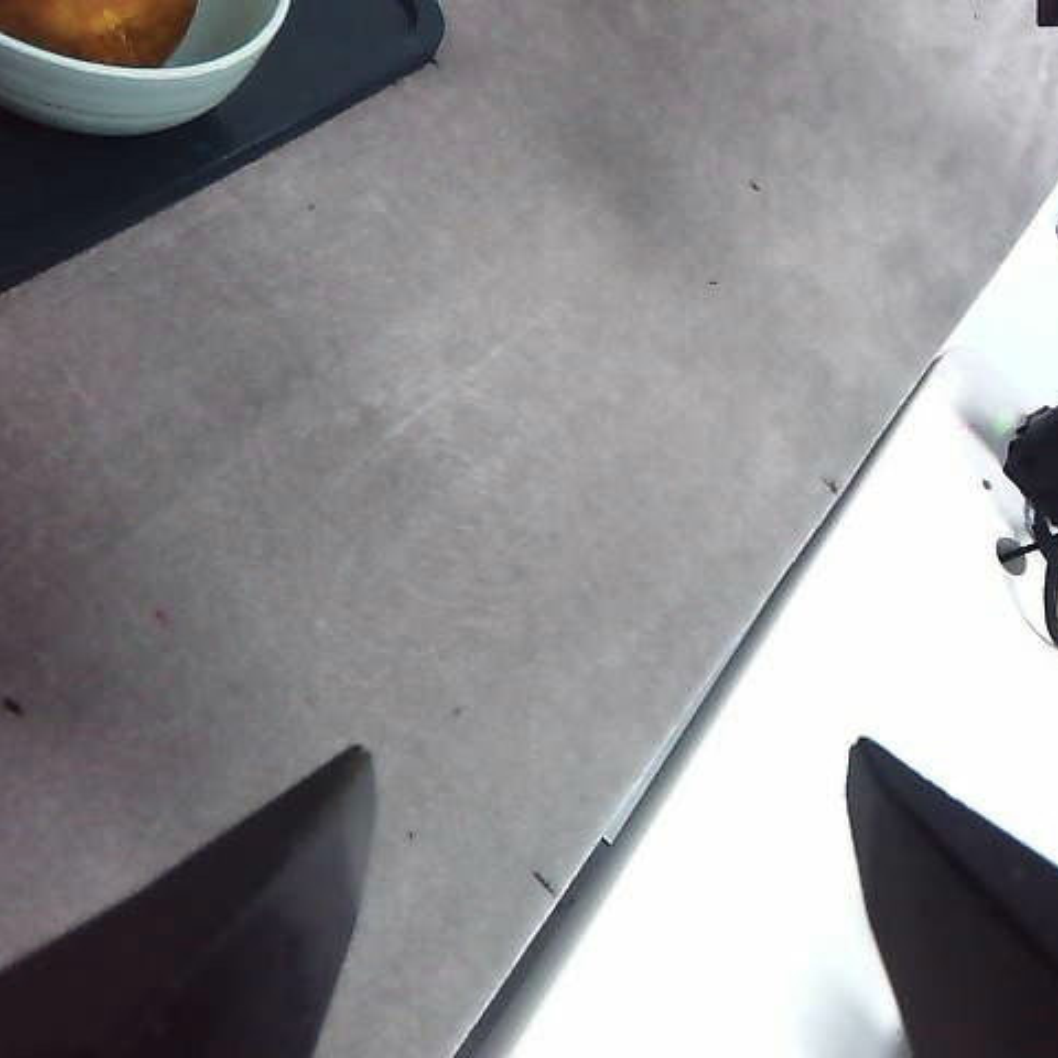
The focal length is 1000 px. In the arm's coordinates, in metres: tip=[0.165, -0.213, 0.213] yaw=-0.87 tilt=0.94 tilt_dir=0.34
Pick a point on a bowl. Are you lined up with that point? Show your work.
Bowl: pixel (89, 100)
Spot straight below the gripper: (316, 942)
Error right in the picture ≈ -0.106 m
Error up in the picture ≈ 0.214 m
Picture right, in the arm's axes = (cos(yaw), sin(yaw)) = (cos(-0.87), sin(-0.87)) = (0.645, -0.764)
Picture up, in the arm's axes = (-sin(yaw), cos(yaw)) = (0.764, 0.645)
Move = error right × picture right + error up × picture up = -0.106 × (0.645, -0.764) + 0.214 × (0.764, 0.645) = (0.095, 0.219) m
Target = tip + move = (0.165, -0.213) + (0.095, 0.219) = (0.260, 0.006) m
Distance to move = √(0.095² + 0.219²) = 0.239 m
Lined up (within 0.02 m)? 0.239 ≥ 0.02, so no
